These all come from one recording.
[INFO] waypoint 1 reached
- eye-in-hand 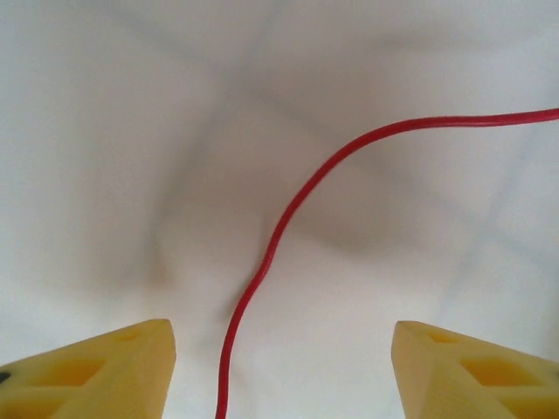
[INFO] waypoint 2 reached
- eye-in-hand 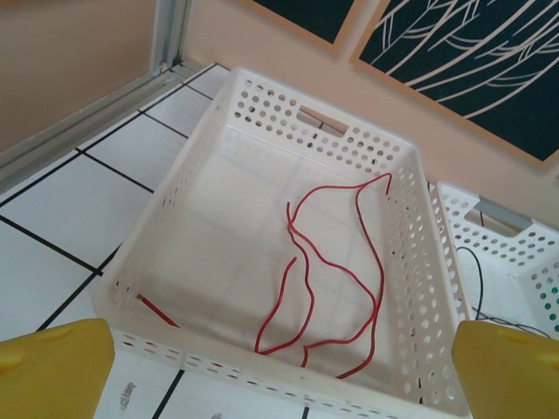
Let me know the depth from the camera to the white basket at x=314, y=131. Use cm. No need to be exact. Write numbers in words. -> forty-five centimetres
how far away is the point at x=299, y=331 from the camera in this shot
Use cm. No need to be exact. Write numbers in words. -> thirty centimetres
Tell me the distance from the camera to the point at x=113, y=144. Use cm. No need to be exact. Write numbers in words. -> thirty-seven centimetres
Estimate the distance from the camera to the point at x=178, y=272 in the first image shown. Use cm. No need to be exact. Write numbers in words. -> eleven centimetres
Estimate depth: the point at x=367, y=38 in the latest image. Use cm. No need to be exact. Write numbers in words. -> forty-seven centimetres
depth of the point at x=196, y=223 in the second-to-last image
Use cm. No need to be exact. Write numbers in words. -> eleven centimetres
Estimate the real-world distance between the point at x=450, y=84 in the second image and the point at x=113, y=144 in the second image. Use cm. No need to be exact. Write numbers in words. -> forty-four centimetres
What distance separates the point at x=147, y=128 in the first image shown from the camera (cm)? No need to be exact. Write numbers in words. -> eleven centimetres
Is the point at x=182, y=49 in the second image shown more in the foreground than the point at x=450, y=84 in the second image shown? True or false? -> false
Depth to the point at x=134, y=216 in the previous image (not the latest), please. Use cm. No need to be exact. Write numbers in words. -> eleven centimetres
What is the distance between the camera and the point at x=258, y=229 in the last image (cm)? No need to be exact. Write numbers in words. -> thirty-six centimetres
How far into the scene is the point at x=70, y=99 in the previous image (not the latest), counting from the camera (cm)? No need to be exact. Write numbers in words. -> ten centimetres
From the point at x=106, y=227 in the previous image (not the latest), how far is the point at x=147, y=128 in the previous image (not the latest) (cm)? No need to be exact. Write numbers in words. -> three centimetres
